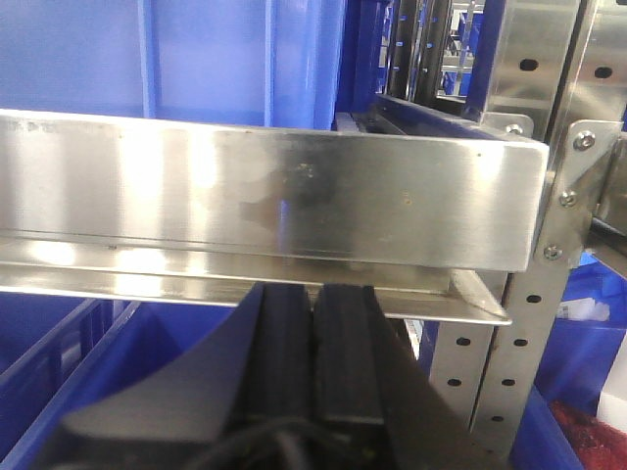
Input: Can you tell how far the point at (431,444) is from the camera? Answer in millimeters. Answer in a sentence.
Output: The point at (431,444) appears at a camera distance of 63 millimetres.
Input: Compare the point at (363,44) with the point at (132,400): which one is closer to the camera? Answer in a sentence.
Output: For the point at (363,44) versus the point at (132,400), closer to the camera is the point at (132,400).
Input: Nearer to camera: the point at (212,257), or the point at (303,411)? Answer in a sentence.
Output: Out of the point at (212,257) and the point at (303,411), closest to the camera is the point at (303,411).
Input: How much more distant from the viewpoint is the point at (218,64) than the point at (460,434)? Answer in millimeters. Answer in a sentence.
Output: The depth of the point at (218,64) exceeds that of the point at (460,434) by 198 millimetres.
